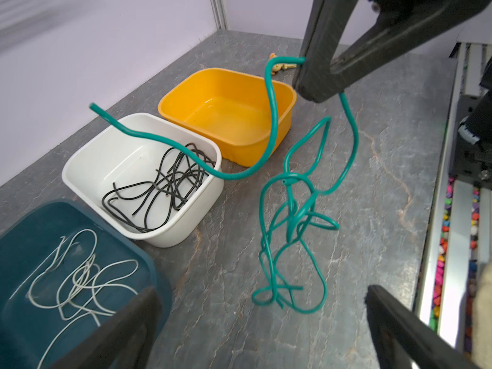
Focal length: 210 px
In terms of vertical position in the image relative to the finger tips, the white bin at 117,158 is further up.
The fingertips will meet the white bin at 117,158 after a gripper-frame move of 262 mm left, 51 mm down and 312 mm forward.
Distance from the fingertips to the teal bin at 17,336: 356 mm.
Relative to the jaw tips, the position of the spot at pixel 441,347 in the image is lower.
